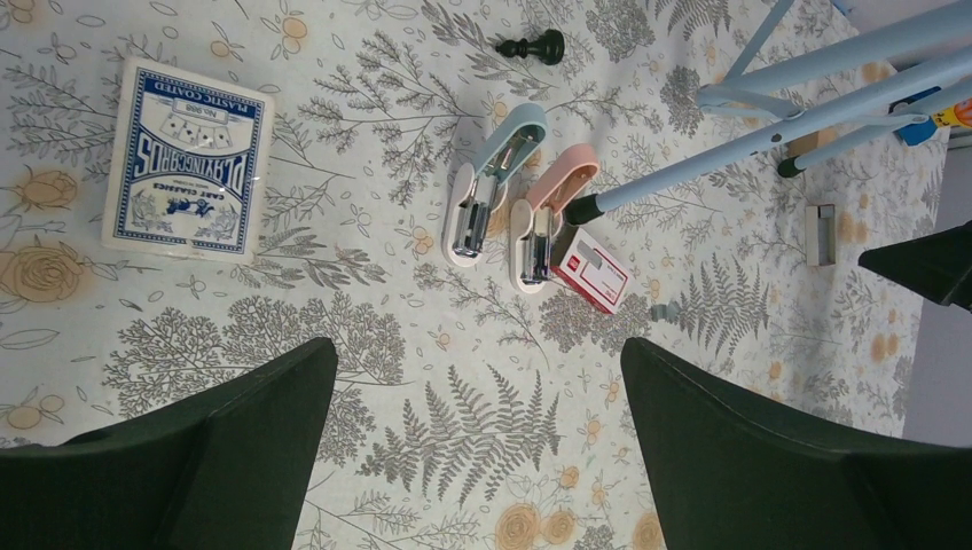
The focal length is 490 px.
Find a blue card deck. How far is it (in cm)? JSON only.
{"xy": [189, 160], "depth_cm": 23.8}
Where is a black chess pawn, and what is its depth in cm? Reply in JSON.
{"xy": [533, 47], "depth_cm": 34.5}
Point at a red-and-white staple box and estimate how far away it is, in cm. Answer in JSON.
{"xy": [592, 269], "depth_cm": 37.2}
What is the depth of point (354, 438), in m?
0.303
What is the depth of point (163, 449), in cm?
6.9
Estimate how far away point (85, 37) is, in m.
0.232
